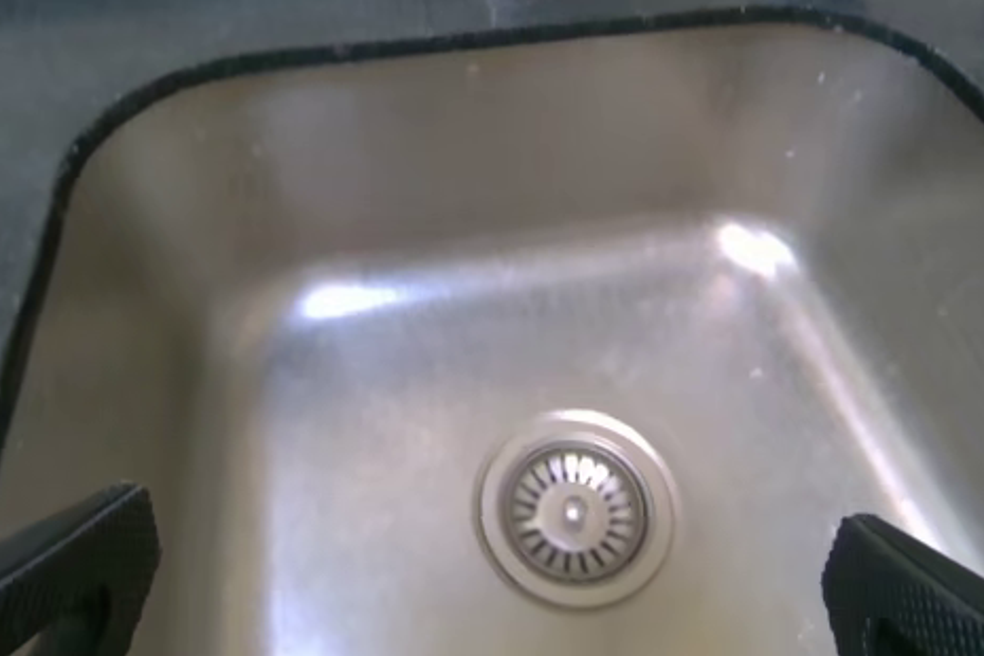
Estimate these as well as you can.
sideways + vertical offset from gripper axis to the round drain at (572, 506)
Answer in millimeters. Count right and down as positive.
(39, 195)

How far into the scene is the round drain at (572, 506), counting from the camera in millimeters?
365

